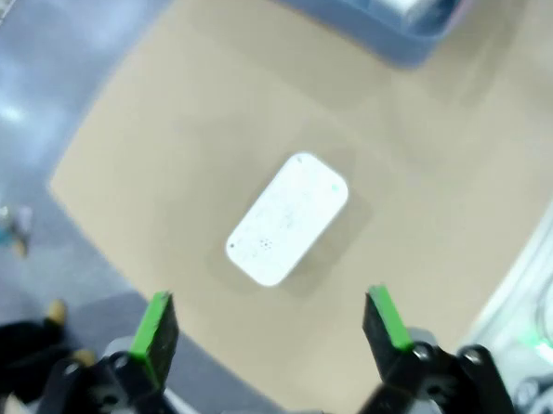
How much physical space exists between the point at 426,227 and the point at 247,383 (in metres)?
0.29

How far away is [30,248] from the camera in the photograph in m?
1.48

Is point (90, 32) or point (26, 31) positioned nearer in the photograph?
point (90, 32)

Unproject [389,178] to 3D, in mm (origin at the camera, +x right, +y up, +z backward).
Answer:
(128, 32, -365)

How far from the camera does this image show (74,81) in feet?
4.86

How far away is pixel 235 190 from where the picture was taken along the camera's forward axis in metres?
0.40

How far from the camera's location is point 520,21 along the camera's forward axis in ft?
1.11

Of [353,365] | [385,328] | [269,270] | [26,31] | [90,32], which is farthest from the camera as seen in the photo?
[26,31]

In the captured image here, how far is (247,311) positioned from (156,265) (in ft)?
0.43

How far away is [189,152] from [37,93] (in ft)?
5.88

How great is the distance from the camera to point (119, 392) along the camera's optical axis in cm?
8.6

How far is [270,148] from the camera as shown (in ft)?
1.29

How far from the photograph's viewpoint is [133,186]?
425 mm

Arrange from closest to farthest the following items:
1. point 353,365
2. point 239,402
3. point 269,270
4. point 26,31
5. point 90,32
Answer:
point 269,270
point 353,365
point 239,402
point 90,32
point 26,31

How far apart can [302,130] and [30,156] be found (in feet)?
5.90

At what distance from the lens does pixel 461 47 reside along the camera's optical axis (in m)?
0.36

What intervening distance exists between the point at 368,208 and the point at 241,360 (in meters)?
0.24

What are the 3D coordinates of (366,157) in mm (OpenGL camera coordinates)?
(102, 56, -371)

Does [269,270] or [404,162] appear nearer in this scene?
[269,270]

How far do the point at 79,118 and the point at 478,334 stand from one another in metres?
1.77

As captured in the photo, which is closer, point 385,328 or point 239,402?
point 385,328

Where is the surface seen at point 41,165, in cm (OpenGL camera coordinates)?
(-125.3, 22.1, -148.5)

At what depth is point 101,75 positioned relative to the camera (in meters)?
1.45
